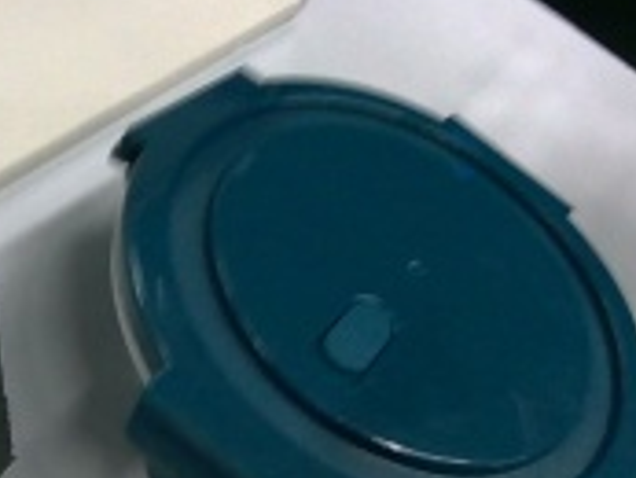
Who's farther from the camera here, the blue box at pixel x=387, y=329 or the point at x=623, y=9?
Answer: the point at x=623, y=9
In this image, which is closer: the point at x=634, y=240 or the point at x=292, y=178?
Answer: the point at x=292, y=178
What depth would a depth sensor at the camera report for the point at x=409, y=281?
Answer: 0.202 m
